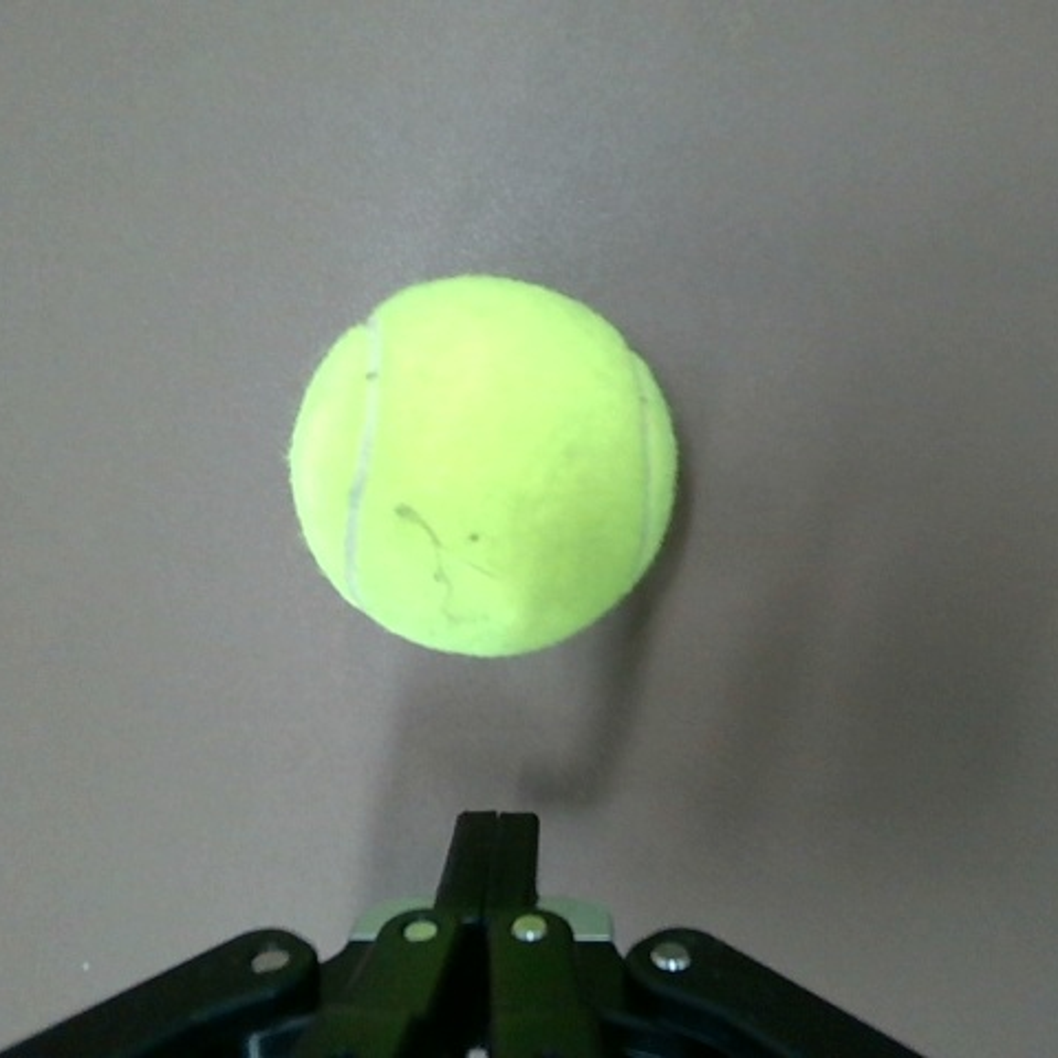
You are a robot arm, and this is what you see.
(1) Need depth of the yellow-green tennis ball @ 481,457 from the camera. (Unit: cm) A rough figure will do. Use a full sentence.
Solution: The camera is separated from the yellow-green tennis ball @ 481,457 by 13 centimetres.
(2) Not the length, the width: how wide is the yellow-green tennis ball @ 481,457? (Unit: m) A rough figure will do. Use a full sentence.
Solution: The yellow-green tennis ball @ 481,457 measures 0.06 metres across.
